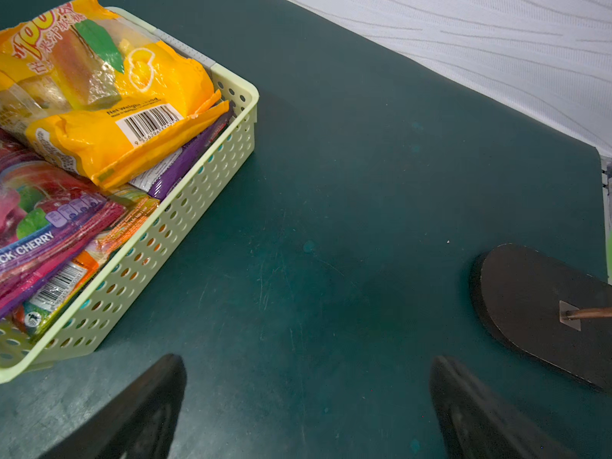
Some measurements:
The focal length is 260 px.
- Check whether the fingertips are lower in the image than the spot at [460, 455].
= no
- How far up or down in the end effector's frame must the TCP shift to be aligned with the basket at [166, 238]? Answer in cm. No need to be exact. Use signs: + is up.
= -4
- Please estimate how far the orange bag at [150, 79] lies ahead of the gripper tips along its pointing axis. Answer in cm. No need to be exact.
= 18
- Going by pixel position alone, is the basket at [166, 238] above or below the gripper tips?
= above
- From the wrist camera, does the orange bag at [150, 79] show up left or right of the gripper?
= left
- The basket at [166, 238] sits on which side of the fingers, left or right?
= left
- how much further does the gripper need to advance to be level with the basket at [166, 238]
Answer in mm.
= 157
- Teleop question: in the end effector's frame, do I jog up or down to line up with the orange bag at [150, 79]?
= up
